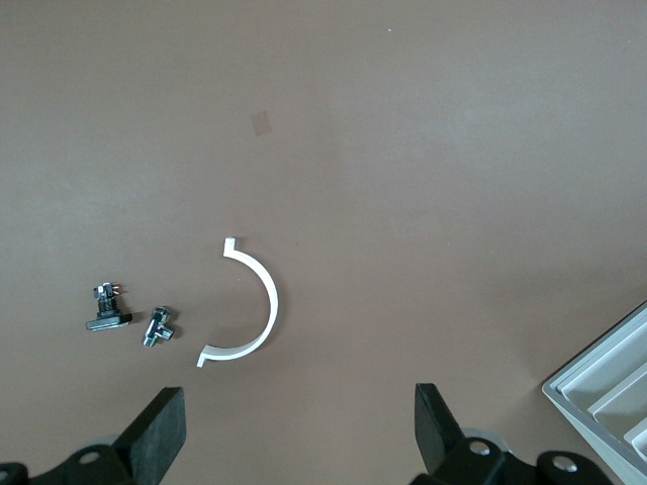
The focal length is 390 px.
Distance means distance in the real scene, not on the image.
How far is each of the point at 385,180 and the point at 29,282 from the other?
0.54 meters

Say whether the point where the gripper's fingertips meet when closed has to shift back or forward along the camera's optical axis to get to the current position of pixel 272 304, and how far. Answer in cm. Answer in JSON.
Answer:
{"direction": "forward", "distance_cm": 39.5}

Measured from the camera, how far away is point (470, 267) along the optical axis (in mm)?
561

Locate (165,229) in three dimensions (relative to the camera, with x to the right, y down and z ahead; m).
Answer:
(-0.232, -0.024, 0.562)

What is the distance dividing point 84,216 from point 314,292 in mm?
350

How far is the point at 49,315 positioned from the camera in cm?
58.0

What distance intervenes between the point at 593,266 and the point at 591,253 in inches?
0.77

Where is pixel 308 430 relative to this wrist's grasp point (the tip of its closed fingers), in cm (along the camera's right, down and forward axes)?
(-1.7, 21.9, 43.1)

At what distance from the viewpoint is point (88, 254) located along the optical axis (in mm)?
568

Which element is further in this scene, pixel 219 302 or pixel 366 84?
pixel 219 302

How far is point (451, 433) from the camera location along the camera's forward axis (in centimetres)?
11.4

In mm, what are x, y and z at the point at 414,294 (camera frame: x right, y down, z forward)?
(128, 69, 567)

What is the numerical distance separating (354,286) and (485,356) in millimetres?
222

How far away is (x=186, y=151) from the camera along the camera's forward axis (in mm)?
548

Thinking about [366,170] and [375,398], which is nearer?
[366,170]

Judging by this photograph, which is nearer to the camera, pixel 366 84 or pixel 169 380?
pixel 366 84

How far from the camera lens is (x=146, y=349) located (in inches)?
22.98

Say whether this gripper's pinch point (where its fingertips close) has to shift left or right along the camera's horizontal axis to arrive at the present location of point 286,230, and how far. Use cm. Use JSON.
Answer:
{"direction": "left", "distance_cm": 4.7}

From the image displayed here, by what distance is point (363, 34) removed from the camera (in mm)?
525

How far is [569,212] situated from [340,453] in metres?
0.49

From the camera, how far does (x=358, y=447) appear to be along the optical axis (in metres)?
0.60

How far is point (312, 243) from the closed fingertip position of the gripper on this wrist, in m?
0.40

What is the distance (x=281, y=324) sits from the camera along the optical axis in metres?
0.58

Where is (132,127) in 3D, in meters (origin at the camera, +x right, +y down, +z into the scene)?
(-0.271, -0.167, 0.545)

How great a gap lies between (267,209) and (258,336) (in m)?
0.19
